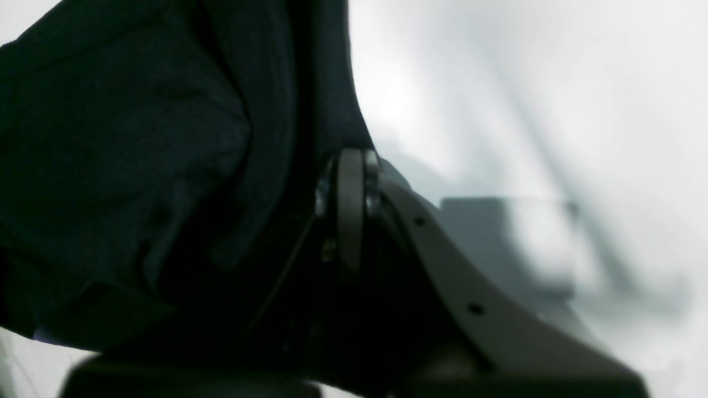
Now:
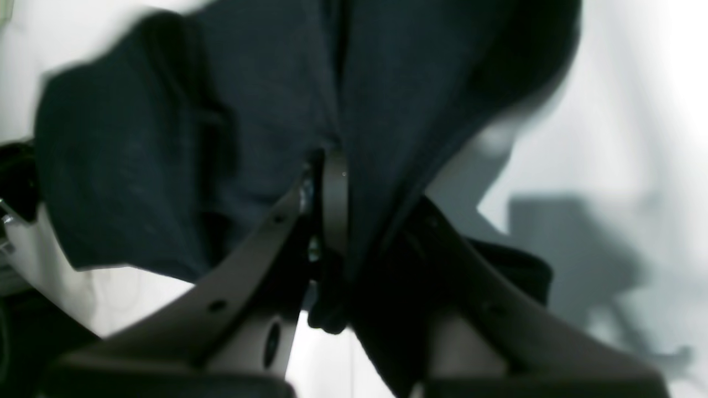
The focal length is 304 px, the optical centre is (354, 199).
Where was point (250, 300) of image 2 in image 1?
on the gripper
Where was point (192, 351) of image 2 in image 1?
on the gripper
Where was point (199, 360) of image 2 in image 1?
on the gripper
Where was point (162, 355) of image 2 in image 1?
on the gripper
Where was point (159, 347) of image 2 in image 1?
on the gripper
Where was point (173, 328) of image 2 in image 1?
on the gripper
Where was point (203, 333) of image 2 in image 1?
on the gripper
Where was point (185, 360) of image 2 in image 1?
on the gripper
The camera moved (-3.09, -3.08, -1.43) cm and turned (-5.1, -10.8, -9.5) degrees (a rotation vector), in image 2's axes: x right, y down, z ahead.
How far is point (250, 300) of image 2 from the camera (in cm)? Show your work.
In image 1: it moves with the camera, so can't triangulate
Estimated depth ≈ 5.8 cm
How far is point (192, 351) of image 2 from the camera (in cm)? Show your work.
In image 1: it moves with the camera, so can't triangulate
Estimated depth ≈ 4.7 cm
